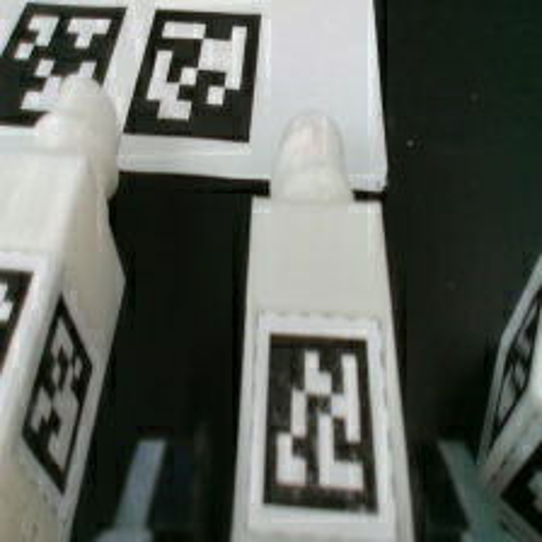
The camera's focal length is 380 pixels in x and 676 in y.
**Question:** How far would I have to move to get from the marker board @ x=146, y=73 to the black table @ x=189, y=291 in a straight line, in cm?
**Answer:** It comes to 6.7cm.

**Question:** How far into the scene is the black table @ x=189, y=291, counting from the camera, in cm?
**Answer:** Roughly 11.8cm.

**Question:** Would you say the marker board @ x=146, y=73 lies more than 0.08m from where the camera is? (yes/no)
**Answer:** Yes

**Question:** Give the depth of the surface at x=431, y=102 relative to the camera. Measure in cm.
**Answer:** 14.8cm.

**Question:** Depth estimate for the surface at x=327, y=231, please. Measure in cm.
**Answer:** Roughly 8.6cm from the viewpoint.

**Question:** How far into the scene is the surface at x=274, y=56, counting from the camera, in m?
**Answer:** Estimated at 0.160m.

